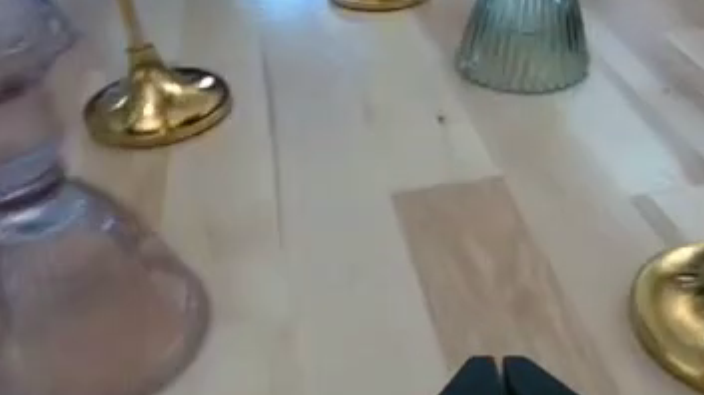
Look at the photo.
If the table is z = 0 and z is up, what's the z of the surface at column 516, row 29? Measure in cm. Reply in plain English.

Its height is 2.7 centimetres.

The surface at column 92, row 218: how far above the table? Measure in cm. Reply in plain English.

Its height is 4.5 centimetres.

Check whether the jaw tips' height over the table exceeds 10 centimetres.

no

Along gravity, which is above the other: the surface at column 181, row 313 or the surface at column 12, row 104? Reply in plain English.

It's the surface at column 12, row 104.

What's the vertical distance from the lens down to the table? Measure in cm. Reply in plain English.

It's 16.1 centimetres up.

